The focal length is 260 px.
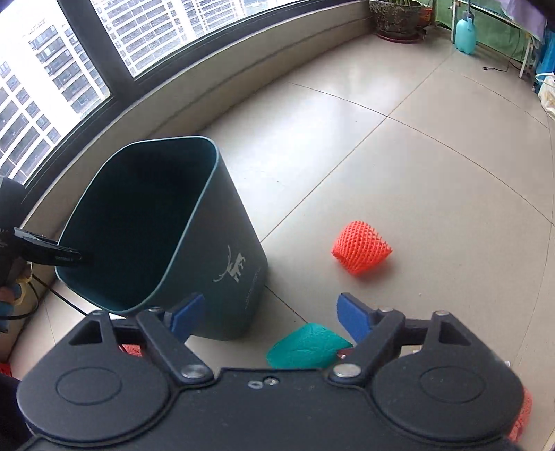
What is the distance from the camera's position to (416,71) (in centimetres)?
75.4

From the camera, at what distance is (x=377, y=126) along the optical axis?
2.056 ft

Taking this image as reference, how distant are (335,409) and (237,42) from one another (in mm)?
937

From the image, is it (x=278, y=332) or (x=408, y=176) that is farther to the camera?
(x=408, y=176)

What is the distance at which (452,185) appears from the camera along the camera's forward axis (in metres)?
0.493

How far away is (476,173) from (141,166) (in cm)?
73.2

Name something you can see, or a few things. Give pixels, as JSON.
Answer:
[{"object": "potted plant", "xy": [394, 16]}, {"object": "turquoise spray bottle", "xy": [465, 31]}]

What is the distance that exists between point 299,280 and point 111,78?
2.360 feet

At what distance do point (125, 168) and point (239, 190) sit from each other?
305 mm

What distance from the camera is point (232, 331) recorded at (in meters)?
0.376

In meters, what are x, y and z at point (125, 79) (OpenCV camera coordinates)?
(-0.420, -0.443, 0.541)

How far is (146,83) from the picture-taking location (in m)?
0.595

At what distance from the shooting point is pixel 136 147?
12.14 inches

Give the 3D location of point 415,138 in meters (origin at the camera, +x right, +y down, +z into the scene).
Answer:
(0.381, -0.262, 0.582)

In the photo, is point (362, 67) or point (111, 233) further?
point (362, 67)

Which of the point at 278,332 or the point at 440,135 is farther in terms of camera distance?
the point at 440,135

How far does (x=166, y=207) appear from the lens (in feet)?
1.367

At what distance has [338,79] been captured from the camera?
77.6cm
